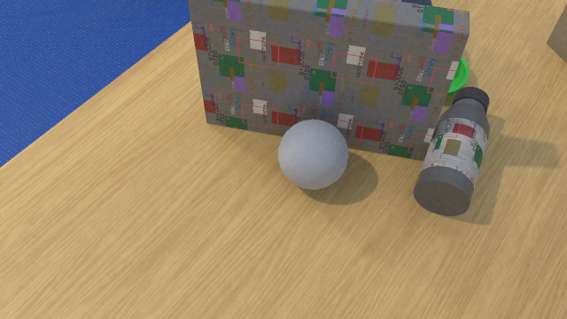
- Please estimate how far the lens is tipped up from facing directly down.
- 37 deg
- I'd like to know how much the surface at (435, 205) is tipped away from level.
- 90 deg
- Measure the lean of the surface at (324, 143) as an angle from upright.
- 67 deg
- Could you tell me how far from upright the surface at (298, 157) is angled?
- 40 deg
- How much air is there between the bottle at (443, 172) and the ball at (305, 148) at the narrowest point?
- 6 centimeters
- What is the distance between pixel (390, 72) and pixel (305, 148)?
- 8 centimeters
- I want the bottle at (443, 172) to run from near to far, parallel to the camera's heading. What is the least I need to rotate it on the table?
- 23 deg
